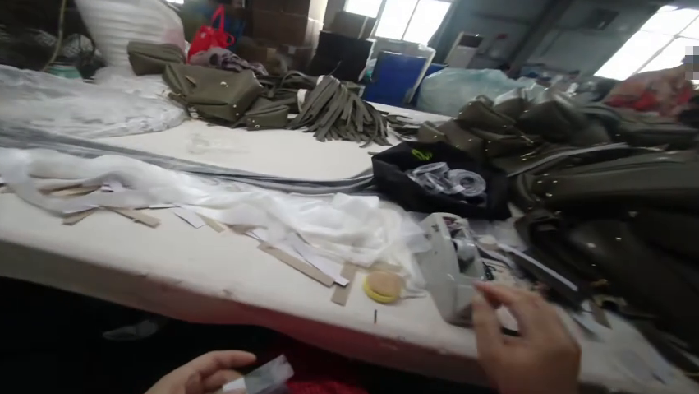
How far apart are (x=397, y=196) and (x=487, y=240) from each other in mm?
236

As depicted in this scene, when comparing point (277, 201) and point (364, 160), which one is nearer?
point (277, 201)

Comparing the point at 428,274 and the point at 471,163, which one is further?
the point at 471,163

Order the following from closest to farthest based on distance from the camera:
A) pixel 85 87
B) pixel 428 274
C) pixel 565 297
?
pixel 428 274
pixel 565 297
pixel 85 87

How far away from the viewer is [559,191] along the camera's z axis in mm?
656

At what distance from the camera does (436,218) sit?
0.52 metres

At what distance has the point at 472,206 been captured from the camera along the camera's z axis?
66.3 centimetres

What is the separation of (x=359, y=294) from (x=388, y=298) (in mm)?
44

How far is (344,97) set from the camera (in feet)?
3.35

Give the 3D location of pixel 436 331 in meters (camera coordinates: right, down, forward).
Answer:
(0.121, 0.254, 0.412)

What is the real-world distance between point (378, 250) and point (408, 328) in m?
0.15

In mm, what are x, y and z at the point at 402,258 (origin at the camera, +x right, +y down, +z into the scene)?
(89, 143, 487)

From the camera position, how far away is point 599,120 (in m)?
0.95

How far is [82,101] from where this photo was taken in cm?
59.2

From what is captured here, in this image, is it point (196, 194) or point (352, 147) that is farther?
point (352, 147)

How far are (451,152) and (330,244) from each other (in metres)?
0.58

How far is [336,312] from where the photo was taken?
391mm

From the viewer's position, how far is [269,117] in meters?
0.85

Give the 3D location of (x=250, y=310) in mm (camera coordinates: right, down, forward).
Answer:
(-150, 224, 383)

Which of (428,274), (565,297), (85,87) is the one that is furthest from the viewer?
(85,87)

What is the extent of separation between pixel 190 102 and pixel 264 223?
0.72 meters

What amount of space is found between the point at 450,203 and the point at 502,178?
28.5 centimetres

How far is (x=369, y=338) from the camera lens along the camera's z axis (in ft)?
1.25
